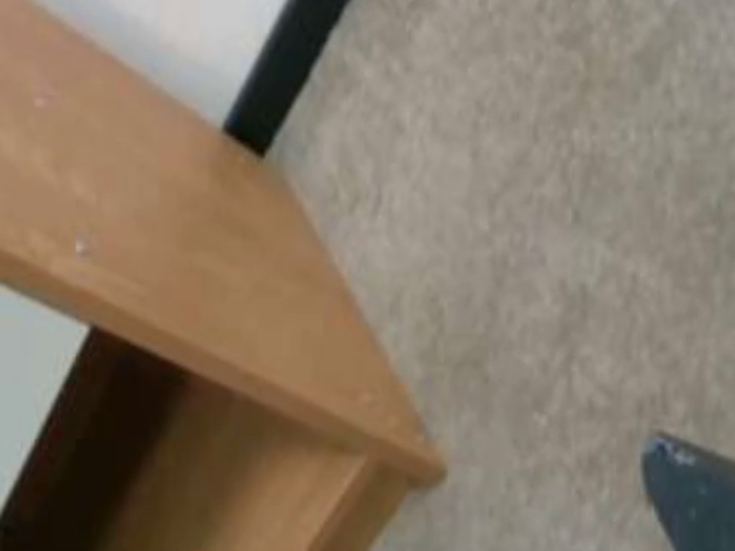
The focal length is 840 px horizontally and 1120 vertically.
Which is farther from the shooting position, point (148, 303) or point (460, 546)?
point (460, 546)

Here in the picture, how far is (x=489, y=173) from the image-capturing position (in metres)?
0.668

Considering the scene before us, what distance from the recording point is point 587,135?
24.38 inches

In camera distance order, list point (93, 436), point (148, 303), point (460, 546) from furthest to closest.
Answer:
point (93, 436) → point (460, 546) → point (148, 303)

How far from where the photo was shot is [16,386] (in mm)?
417

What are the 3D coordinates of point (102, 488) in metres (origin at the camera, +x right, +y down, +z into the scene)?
(-0.252, 0.151, 0.771)

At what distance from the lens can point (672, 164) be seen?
572 millimetres

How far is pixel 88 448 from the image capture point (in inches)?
31.71

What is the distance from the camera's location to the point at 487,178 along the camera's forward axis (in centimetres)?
66.9

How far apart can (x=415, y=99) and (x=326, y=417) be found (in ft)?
0.943

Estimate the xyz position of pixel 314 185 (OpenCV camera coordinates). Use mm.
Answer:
(-52, -62, 805)

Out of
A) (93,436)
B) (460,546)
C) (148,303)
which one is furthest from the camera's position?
(93,436)

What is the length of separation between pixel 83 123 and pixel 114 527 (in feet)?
1.027

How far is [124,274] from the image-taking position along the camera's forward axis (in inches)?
17.71

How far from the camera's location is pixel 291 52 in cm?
84.4

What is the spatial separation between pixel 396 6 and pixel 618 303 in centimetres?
32.9

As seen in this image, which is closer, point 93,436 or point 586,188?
point 586,188

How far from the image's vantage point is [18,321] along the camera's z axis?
1.311ft

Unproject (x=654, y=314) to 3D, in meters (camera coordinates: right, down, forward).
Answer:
(0.174, 0.020, 0.548)

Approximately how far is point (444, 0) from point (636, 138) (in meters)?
0.221

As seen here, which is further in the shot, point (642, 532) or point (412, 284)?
point (412, 284)

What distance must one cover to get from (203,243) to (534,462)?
0.804 ft
